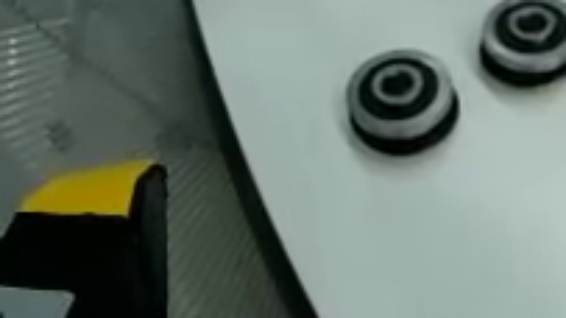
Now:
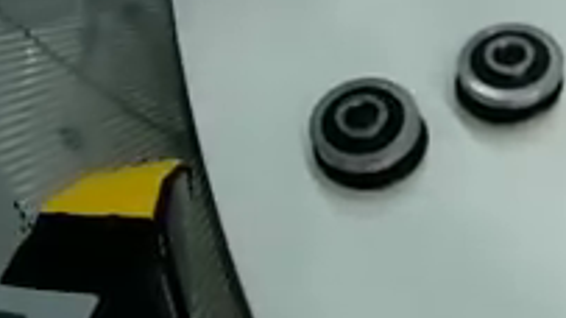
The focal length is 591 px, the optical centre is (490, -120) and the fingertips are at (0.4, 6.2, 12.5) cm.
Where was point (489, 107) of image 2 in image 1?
[513, 71]
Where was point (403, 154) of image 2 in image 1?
[437, 121]
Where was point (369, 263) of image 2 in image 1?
[412, 225]
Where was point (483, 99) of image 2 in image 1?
[508, 63]
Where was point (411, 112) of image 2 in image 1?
[443, 81]
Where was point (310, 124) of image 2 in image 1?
[347, 92]
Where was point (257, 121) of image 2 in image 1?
[288, 91]
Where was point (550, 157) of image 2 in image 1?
out of view
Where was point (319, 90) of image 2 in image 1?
[354, 61]
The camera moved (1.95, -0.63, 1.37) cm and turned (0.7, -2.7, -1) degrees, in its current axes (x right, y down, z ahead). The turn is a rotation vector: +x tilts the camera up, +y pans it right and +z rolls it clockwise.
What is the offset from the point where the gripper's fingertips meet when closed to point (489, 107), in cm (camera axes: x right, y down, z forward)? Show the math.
In image 1: (513, 71)
Lens distortion: significant, but it mostly cancels in the depth
With the camera's turn undone = (513, 71) rotated by (-0.7, 2.7, 1) degrees = (538, 80)
Disparity in x = 538 - 489 = 49 px
Pixels from centre = 538 - 490 = 48 px
Depth = (focal length · move right - pixels from centre · move ahead) / disparity = (591 · 1.95 - 48 · 1.37) / 49 = (1152.45 - 65.76) / 49 = 1086.69 / 49 = 22.2 cm
Right of the camera ≈ 0.0 cm
Down from the camera ≈ 9.0 cm
Offset = (right, down, depth) - fingertips = (0.0, 9.0, 22.2) - (0.4, 6.2, 12.5) = (-0.4, 2.8, 9.7) cm
Would the fingertips close on that exact spot? no
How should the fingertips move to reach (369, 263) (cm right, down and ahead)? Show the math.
In image 1: (412, 225)
Lens distortion: too large to triangulate
Depth by eye ≈ 16.6 cm
Right of the camera ≈ -4.1 cm
Down from the camera ≈ 12.9 cm
Offset = (right, down, depth) - fingertips = (-4.1, 12.9, 16.6) - (0.4, 6.2, 12.5) = (-4.5, 6.7, 4.1) cm
Would the fingertips close on that exact spot? no
